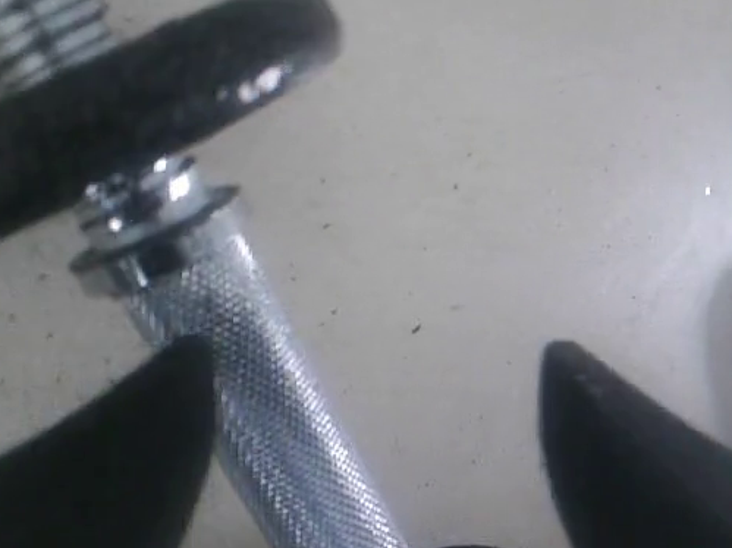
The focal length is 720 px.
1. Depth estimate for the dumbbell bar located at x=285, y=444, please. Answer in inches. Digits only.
5.4
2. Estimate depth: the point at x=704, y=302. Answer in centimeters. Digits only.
30.1
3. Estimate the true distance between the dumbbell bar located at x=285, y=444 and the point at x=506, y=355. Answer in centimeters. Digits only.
12.5
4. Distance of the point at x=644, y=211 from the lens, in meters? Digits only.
0.277
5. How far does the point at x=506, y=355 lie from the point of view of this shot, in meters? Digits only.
0.245
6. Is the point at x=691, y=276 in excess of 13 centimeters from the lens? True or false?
true
